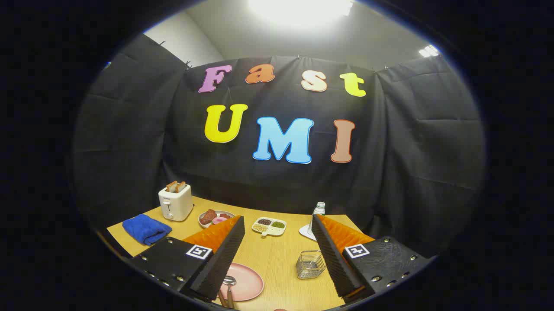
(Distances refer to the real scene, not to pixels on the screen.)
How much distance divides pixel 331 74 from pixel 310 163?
786 millimetres

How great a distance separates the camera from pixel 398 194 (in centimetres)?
60.7

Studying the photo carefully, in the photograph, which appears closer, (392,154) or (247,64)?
(392,154)

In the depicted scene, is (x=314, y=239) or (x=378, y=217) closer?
(x=314, y=239)

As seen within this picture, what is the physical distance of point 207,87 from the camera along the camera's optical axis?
2.856 feet

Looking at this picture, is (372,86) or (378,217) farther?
(372,86)

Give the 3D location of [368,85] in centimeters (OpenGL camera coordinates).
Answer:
(69.3, 68.3, -79.4)

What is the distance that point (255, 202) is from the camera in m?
0.89

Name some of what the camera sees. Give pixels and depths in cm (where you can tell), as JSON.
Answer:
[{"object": "plate", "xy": [246, 283]}, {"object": "towel", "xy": [146, 230]}, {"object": "desk", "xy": [277, 255], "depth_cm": 41.9}, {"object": "toaster", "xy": [175, 203], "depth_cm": 48.2}]

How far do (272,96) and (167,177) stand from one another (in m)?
1.13

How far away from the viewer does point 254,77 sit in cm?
84.9

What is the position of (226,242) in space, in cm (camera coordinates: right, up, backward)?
(-4.0, -6.9, -8.3)

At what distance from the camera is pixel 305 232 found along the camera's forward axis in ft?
1.95

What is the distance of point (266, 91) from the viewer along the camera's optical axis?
2.810 ft

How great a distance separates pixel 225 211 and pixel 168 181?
0.68 metres

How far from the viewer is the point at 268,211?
880 mm

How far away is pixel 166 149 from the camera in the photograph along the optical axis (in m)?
0.93
